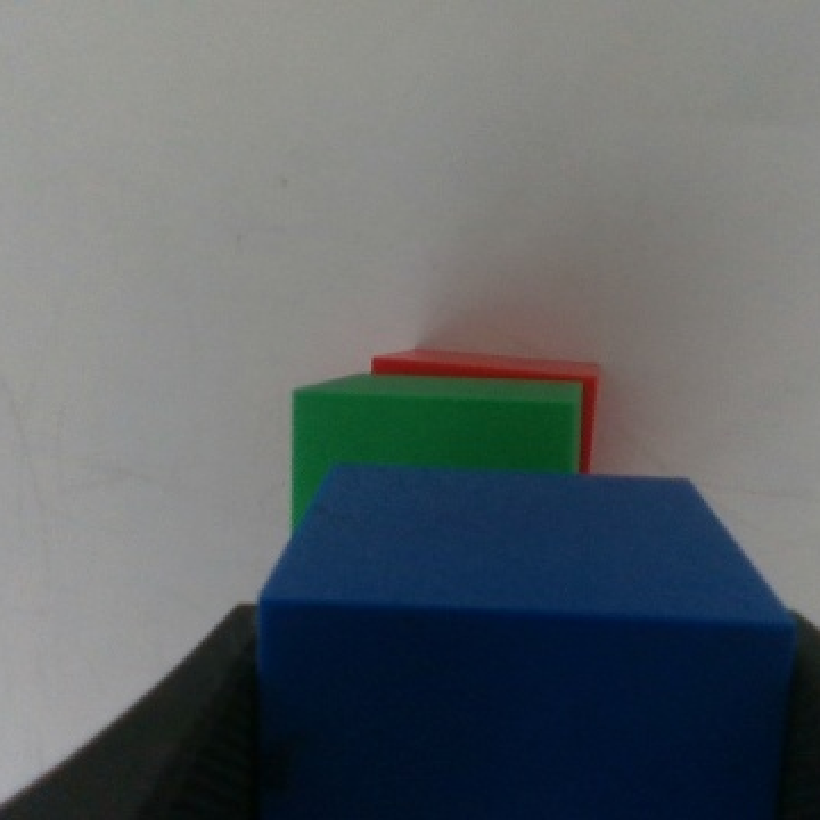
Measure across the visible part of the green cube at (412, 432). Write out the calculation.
Actual size ~ 5.5 cm
Endpoints: (293, 456), (579, 400)
Apparent size = sqrt((579 - 293)**2 + (456 - 400)**2) = 291 px
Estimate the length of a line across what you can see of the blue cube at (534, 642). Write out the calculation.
Actual size ~ 5.3 cm
Endpoints: (260, 642), (793, 642)
Apparent size = 793 - 260 = 533 px
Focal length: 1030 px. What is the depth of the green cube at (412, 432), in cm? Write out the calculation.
Distance = focal length * actual size / apparent size = 1030 * 5.5 / 291 = 19.5 cm
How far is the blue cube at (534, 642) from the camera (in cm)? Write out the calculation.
Distance = focal length * actual size / apparent size = 1030 * 5.3 / 533 = 10.2 cm
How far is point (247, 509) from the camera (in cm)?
28.4
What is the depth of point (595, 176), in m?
0.266
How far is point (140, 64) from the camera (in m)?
0.279
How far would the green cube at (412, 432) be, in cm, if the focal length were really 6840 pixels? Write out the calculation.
Distance = focal length * actual size / apparent size = 6840 * 5.5 / 291 = 129.3 cm
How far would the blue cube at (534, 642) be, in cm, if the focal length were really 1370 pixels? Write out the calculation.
Distance = focal length * actual size / apparent size = 1370 * 5.3 / 533 = 13.6 cm
